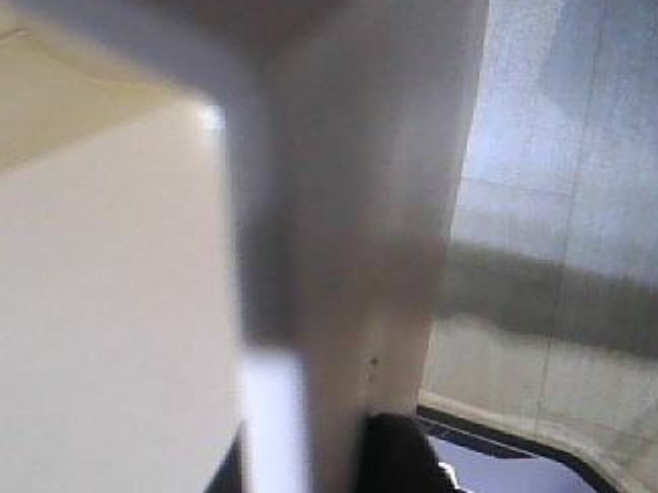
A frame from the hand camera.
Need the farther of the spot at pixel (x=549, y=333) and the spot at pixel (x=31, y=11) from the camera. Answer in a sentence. Of the spot at pixel (x=549, y=333) and the spot at pixel (x=31, y=11), the more remote from the camera is the spot at pixel (x=549, y=333).
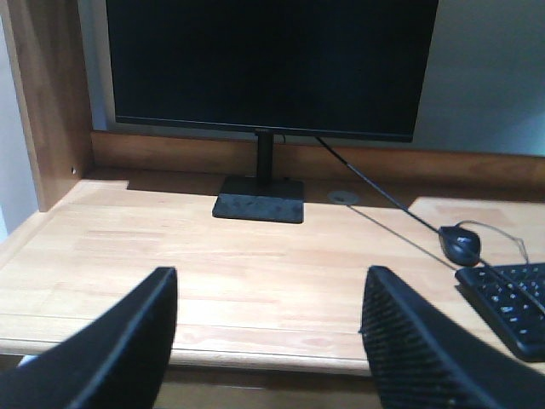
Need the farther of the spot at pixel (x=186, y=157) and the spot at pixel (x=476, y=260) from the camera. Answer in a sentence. Of the spot at pixel (x=186, y=157) and the spot at pixel (x=476, y=260), the more remote from the camera is the spot at pixel (x=186, y=157).
